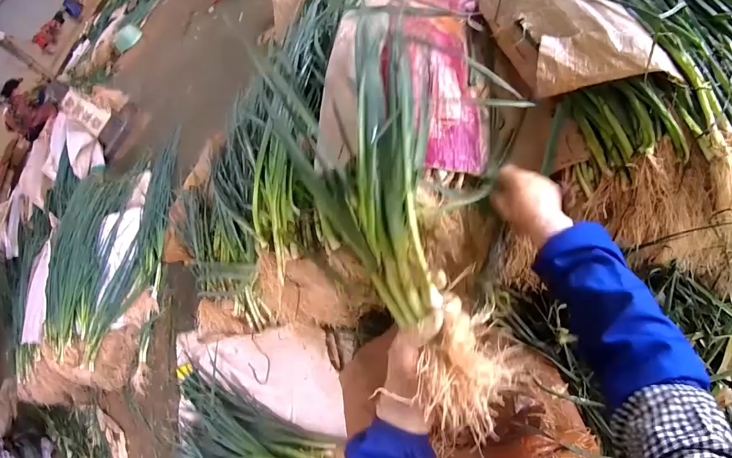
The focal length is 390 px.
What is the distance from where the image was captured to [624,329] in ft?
1.055

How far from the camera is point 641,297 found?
332mm

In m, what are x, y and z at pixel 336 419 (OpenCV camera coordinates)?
(-0.093, 0.478, 0.924)

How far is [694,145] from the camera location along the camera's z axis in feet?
1.295

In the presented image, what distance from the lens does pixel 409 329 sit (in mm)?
393

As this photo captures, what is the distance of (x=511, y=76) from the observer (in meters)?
0.654

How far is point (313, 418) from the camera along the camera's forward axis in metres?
0.964

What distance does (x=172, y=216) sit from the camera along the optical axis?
1.586 m

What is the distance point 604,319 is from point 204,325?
42.17 inches

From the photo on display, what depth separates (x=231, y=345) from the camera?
1137mm

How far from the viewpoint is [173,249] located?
4.975 ft

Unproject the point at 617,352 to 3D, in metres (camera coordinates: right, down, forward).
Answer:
(0.249, 0.120, 0.321)

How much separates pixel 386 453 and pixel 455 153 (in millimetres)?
438

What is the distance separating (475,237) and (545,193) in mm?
140

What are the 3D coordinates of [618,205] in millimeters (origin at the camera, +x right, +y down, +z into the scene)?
(352, -43, 473)
